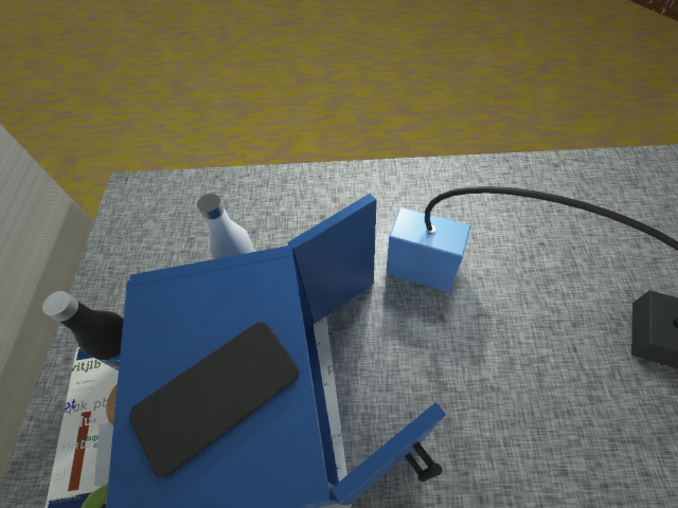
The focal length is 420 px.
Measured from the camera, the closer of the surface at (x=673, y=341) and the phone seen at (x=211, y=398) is the phone seen at (x=211, y=398).
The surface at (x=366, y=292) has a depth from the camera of 71 cm.
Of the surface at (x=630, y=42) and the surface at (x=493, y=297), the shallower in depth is the surface at (x=493, y=297).
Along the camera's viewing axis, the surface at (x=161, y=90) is 224 cm out.
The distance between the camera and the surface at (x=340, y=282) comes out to 63 cm.
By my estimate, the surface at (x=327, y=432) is 59 cm from the camera.
